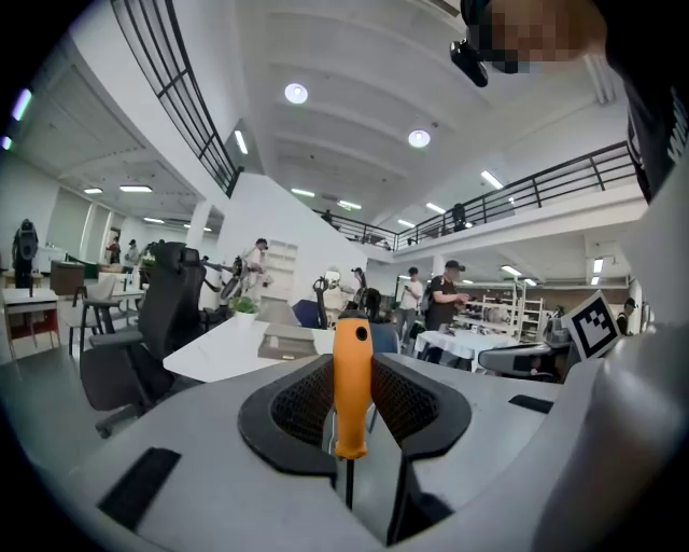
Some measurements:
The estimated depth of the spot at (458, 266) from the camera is 6.0 ft.
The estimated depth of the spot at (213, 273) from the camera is 7.8 ft.
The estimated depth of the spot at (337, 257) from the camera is 13.7 ft.
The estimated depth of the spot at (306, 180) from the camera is 22.3 ft.
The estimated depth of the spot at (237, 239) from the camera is 11.0 ft.
